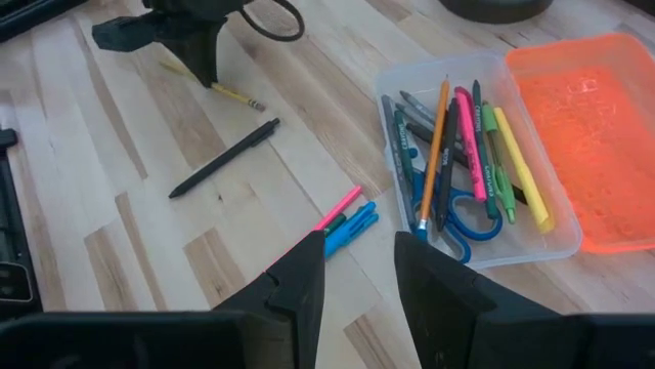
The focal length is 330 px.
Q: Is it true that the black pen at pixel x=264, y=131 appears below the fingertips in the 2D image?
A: No
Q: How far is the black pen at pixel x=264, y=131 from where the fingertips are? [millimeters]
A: 288 millimeters
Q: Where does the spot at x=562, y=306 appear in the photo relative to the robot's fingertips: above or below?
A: Below
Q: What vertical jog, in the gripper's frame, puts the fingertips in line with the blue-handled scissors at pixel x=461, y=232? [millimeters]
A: Down 84 millimeters
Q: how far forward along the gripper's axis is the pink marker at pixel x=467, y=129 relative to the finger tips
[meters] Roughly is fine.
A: 0.23 meters
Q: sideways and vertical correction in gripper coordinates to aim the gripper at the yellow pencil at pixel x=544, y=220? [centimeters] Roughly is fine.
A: Right 17 centimeters; down 7 centimeters
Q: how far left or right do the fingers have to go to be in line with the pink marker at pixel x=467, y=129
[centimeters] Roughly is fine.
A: Right 12 centimeters
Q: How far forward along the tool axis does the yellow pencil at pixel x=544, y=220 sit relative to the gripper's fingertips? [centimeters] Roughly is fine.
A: 15 centimeters
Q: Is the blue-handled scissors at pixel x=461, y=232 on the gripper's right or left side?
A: Right
